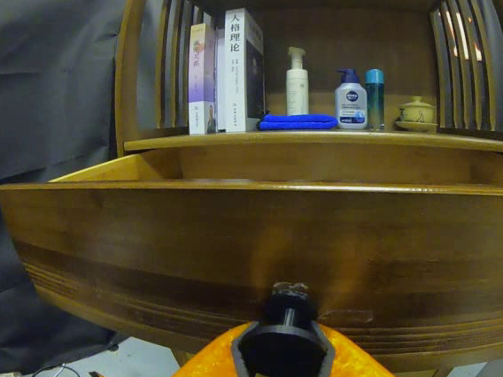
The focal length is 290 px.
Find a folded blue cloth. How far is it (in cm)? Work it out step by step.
Location: (298, 120)
Edge pixels: (260, 122), (336, 122)
Apparent size = 336 - 260 = 76 px
Real size ≈ 13.0 cm
Depth = focal length * real size / apparent size = 290 * 13.0 / 76 = 49.6 cm
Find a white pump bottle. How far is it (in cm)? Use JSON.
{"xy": [296, 80], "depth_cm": 49.9}
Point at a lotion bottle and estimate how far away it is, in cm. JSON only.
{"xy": [351, 98], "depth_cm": 49.1}
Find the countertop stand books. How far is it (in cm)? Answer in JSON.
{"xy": [232, 70], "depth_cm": 41.9}
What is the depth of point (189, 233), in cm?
14.0
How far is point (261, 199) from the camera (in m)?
0.13
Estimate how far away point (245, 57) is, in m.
0.42
